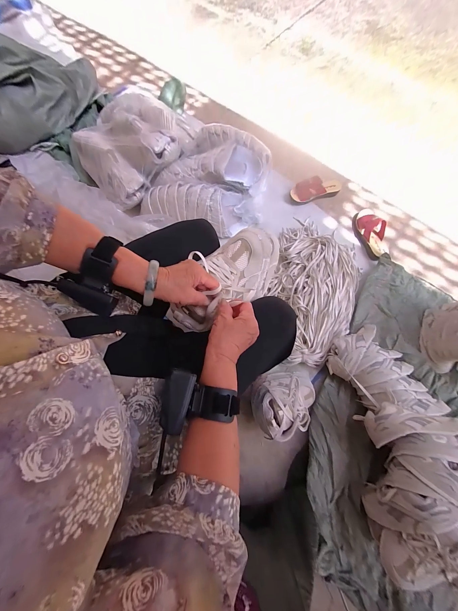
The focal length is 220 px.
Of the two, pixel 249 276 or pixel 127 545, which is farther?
pixel 249 276

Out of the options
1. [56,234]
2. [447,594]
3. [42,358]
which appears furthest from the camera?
[447,594]

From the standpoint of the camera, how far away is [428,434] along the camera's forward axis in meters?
0.526

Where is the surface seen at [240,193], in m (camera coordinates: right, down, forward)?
(0.043, -0.427, 0.861)

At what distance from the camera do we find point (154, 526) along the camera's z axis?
0.193 meters

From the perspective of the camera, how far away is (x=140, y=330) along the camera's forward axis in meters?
0.343

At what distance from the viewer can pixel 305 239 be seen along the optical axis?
85.2 cm

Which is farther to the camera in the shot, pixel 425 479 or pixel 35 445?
pixel 425 479

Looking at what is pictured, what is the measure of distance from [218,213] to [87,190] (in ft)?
1.450

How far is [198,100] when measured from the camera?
1.122 metres

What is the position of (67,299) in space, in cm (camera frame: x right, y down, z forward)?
(-22.5, -0.8, 31.3)

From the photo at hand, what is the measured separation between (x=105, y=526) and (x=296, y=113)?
2.189 m

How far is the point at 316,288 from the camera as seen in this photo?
29.88 inches

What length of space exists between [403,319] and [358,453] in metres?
0.499

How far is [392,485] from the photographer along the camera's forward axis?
21.67 inches

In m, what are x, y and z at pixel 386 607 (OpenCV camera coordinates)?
(0.419, 0.805, 0.598)

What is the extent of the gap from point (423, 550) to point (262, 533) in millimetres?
350

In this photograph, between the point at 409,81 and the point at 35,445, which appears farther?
the point at 409,81

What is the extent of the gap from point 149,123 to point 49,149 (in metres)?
0.525

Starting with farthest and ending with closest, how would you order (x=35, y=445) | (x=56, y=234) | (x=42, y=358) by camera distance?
(x=56, y=234), (x=42, y=358), (x=35, y=445)

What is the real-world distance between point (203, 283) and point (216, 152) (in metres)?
0.733

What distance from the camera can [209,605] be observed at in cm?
17.4

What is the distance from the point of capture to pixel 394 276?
83.5 cm
